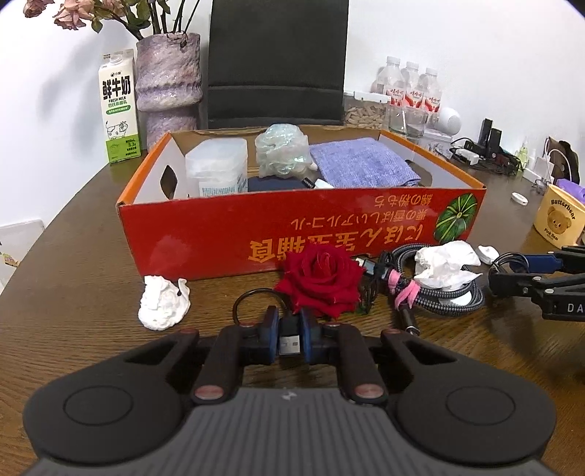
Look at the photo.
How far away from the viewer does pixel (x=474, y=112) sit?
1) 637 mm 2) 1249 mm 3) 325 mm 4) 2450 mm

1

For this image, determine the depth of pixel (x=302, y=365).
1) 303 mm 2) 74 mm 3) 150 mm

3

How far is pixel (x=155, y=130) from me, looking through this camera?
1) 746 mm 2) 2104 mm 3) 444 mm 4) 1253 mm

3

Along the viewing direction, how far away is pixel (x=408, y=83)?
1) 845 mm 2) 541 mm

2

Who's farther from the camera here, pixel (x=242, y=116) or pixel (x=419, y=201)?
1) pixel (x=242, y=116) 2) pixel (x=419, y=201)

1

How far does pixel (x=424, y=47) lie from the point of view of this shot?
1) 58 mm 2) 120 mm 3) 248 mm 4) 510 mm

4

